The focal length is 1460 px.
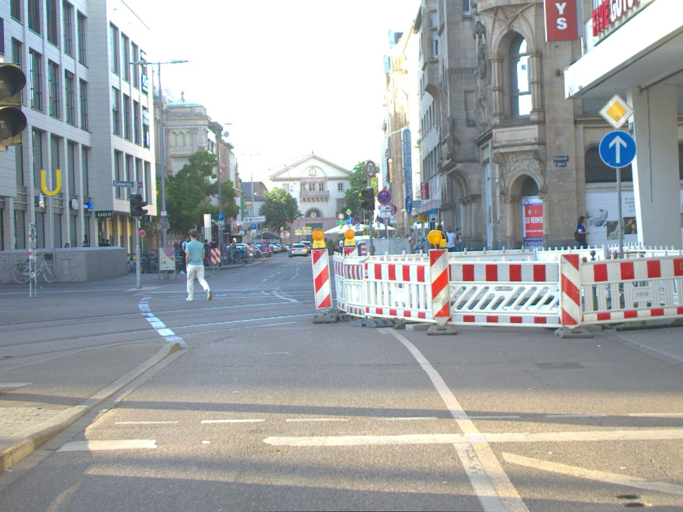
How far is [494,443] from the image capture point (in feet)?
34.0

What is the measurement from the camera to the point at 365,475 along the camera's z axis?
914 centimetres

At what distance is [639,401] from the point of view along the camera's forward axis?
12.9m

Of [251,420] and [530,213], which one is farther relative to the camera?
[530,213]

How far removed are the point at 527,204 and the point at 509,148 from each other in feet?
7.07

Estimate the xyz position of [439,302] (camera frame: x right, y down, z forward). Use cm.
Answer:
(151, 71, 2232)

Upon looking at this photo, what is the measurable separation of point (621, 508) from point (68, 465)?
3.77 metres

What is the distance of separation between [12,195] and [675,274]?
172 ft

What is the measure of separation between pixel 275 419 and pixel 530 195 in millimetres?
41447

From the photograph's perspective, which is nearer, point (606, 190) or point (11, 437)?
point (11, 437)

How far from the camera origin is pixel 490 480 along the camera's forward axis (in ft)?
29.2

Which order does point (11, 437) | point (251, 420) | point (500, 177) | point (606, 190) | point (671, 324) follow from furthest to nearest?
1. point (500, 177)
2. point (606, 190)
3. point (671, 324)
4. point (251, 420)
5. point (11, 437)

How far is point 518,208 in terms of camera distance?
52.6m

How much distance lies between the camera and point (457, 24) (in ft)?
210

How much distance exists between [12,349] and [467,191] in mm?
57134

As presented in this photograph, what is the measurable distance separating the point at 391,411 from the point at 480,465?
2.92 meters

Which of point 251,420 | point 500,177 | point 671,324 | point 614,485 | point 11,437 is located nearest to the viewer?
point 614,485

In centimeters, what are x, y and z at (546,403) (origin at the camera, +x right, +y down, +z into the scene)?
(180, 129, 1280)

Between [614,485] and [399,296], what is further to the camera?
[399,296]

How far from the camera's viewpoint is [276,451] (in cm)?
1019

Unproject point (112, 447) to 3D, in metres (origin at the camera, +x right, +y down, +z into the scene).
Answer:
(-1.64, 1.36, 10.47)

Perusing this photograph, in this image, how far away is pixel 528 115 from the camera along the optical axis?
5228 cm

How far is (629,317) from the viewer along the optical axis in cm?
2093
